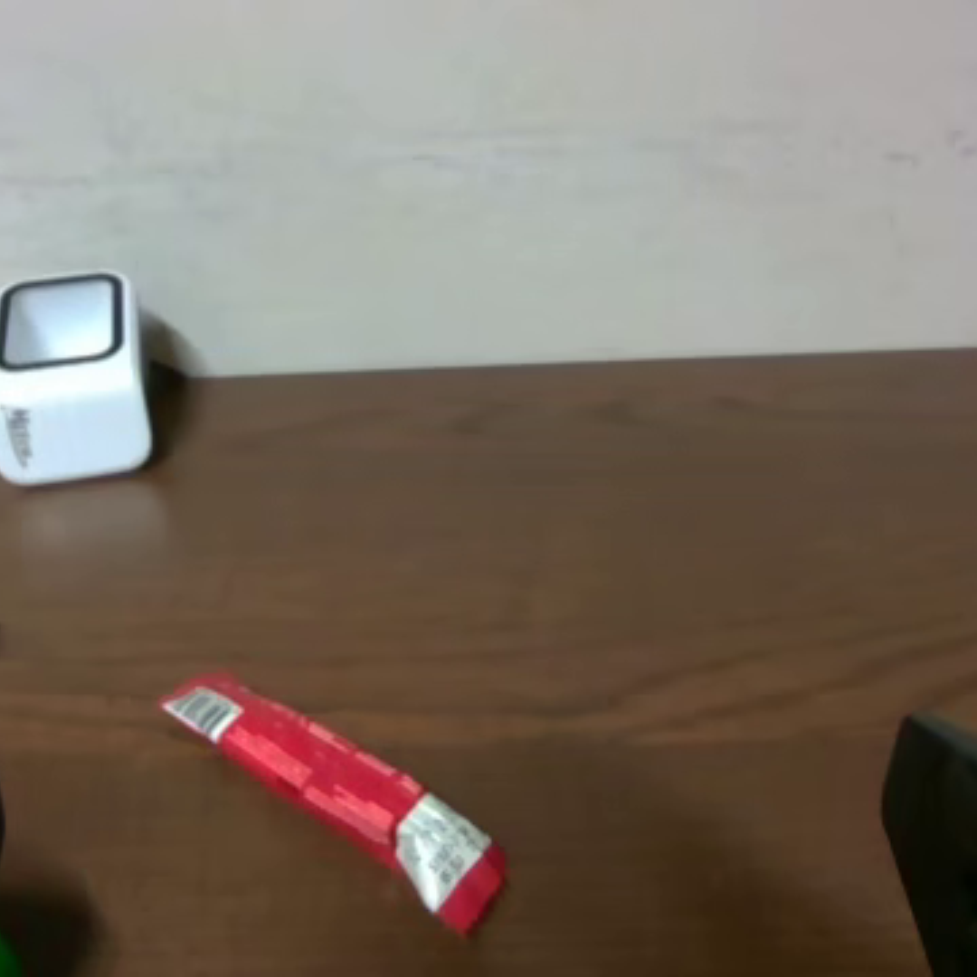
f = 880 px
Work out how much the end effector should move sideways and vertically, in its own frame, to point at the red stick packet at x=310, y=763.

Move the gripper 3.9 centimeters to the left and 13.4 centimeters down.

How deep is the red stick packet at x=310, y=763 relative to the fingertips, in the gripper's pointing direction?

That'd be 15.4 centimeters.

